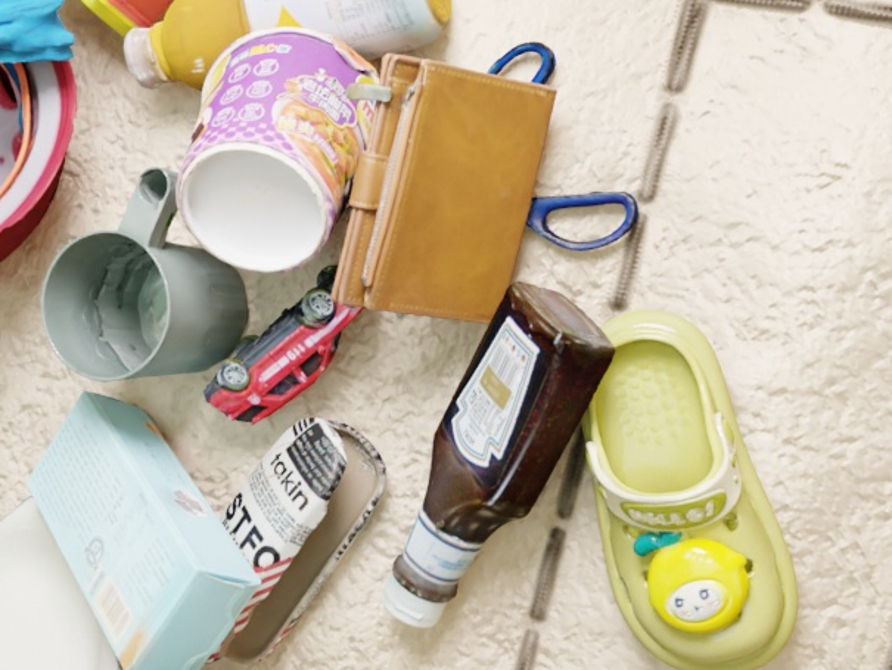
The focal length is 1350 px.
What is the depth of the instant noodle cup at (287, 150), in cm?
73.0
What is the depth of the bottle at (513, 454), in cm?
72.3
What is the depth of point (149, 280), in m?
0.74
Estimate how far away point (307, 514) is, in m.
0.75
